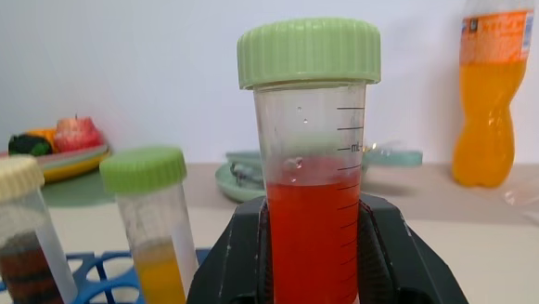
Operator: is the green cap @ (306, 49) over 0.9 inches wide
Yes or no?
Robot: No.
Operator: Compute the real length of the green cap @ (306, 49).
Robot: Roughly 1.2 inches.
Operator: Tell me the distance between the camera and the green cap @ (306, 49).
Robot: Roughly 2.8 inches.
